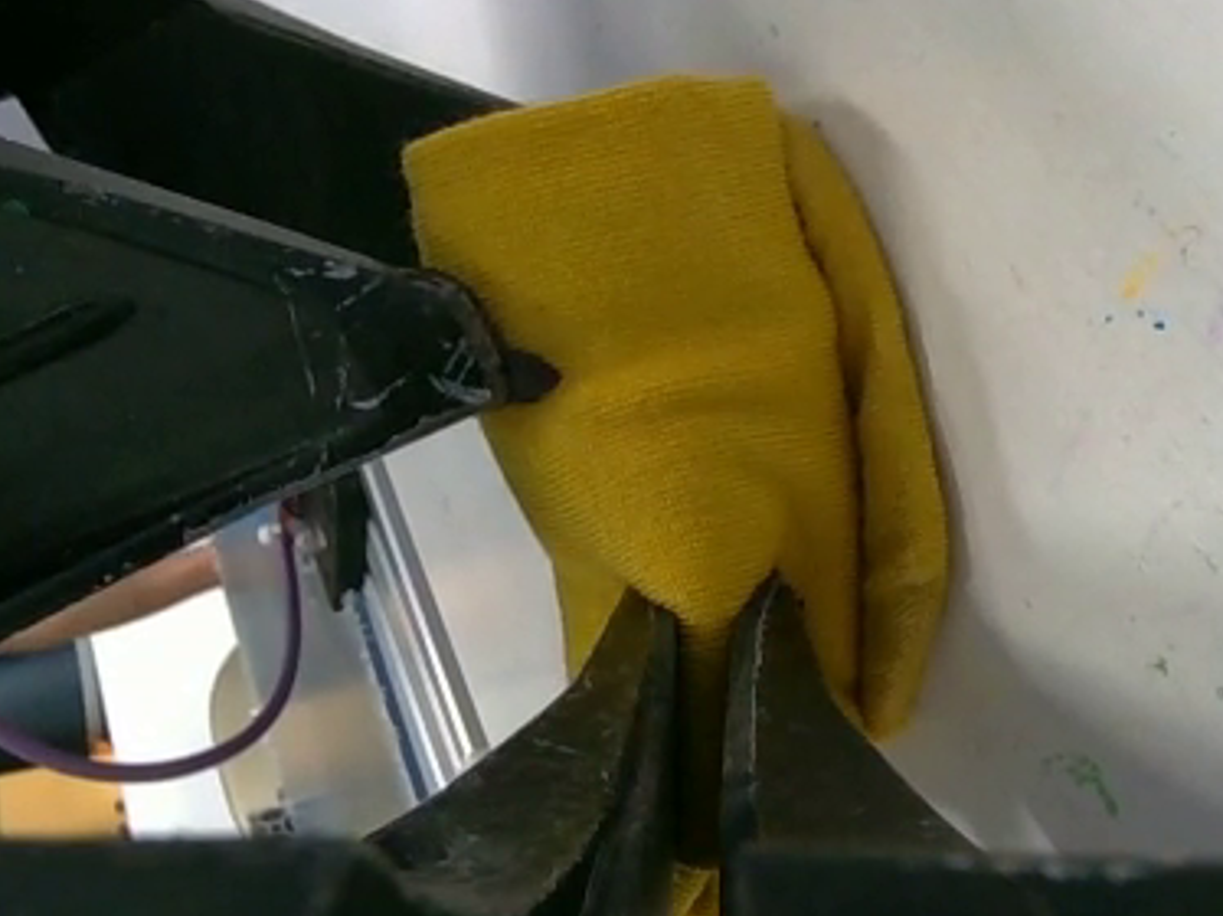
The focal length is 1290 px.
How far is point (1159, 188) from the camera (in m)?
0.106
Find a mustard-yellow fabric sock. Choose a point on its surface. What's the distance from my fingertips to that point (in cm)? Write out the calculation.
Where the fingertips would meet: at (719, 608), depth: about 14.9 cm
Mustard-yellow fabric sock: at (662, 233), depth: about 13.5 cm
Forward = object depth - fingertip depth = 13.5 - 14.9 = -1.4 cm
Right of the fingertips: about -0.6 cm
Down from the fingertips: about -4.1 cm
Straight-line distance = sqrt(forward^2 + right^2 + down^2) = sqrt((-1.4)^2 + (-0.6)^2 + (-4.1)^2) = 4.4 cm
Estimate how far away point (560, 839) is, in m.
0.075
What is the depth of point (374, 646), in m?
0.454
